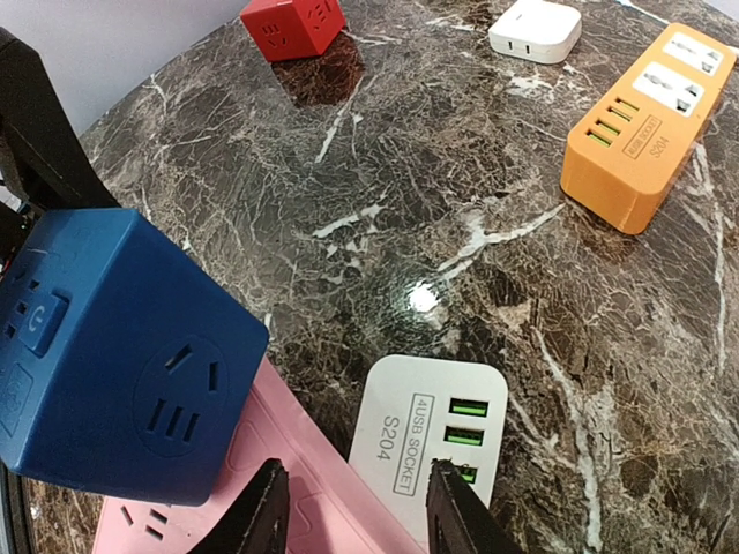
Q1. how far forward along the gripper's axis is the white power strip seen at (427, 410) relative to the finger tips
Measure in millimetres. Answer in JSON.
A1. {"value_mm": 29}

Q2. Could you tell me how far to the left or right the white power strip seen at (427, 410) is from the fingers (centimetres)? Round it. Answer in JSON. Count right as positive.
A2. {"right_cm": 2}

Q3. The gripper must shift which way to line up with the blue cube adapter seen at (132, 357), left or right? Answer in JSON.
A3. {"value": "left"}

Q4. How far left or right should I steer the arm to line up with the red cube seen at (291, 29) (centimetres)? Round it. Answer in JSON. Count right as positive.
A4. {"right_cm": -6}

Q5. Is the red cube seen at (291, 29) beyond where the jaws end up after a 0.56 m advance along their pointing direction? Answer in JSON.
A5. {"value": false}

